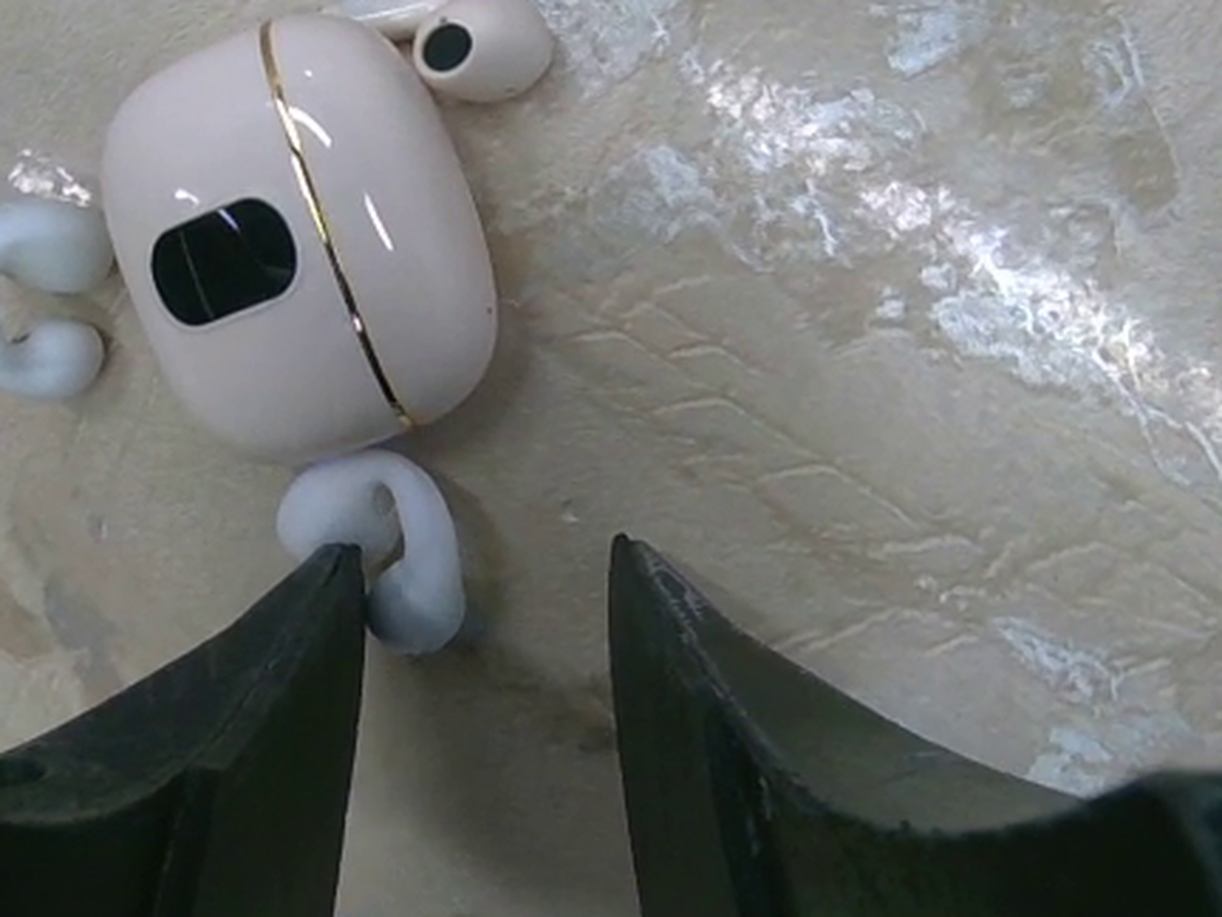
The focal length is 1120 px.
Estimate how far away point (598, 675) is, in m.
0.16
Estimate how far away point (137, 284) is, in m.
0.14
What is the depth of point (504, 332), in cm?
15.2
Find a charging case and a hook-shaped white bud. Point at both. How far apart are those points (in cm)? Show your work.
Charging case: at (289, 213), depth ≈ 13.0 cm
Hook-shaped white bud: at (52, 244), depth ≈ 14.5 cm
Difference in the image plane ≈ 3.4 cm
Depth difference = 14.5 - 13.0 = 1.5 cm
Straight-line distance = sqrt(difference in the image plane^2 + depth difference^2) = sqrt(3.4^2 + 1.5^2) = 3.7 cm
